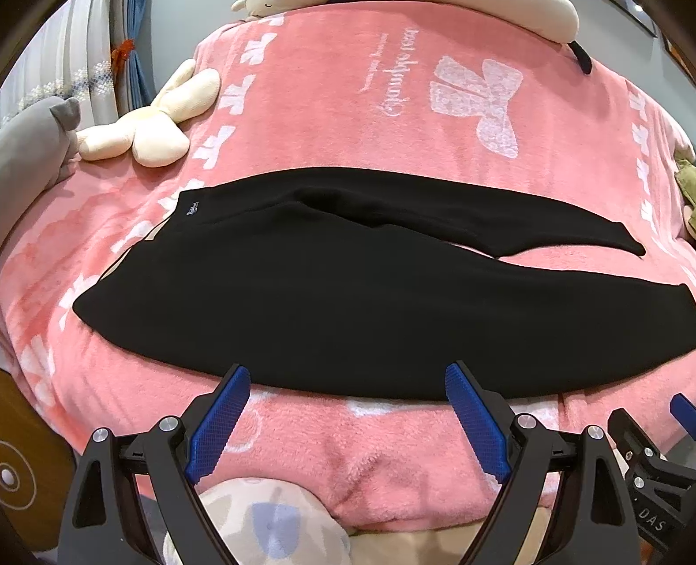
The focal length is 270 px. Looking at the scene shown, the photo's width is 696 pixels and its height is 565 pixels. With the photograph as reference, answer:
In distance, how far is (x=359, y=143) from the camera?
462 millimetres

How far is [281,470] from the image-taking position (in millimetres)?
159

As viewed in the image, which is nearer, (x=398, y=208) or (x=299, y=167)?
(x=398, y=208)

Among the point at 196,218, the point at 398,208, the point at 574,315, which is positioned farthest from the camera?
the point at 196,218

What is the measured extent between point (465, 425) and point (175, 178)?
0.680 m

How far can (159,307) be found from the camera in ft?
0.716

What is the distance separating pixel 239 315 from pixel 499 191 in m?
0.448

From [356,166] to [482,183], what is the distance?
23.5cm

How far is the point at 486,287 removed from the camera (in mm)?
238

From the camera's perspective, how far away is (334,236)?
0.943 ft

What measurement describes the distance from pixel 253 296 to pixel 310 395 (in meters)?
0.097

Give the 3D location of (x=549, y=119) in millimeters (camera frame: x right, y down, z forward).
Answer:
(467, -388, 423)

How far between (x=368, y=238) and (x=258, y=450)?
22.8 cm

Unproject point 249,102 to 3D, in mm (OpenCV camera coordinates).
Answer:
(-224, -414, 501)

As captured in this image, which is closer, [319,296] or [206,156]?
[319,296]

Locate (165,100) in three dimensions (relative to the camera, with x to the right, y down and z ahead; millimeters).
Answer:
(-497, -507, 498)

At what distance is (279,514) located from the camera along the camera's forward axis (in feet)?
0.395

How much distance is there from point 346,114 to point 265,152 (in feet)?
0.570

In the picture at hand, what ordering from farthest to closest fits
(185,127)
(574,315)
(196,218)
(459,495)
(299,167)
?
(185,127) > (299,167) > (196,218) > (574,315) > (459,495)

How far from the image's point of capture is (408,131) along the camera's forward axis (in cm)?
46.5

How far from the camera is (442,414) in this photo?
160mm

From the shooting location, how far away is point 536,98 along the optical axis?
0.422 meters

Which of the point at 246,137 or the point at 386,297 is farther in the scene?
the point at 246,137
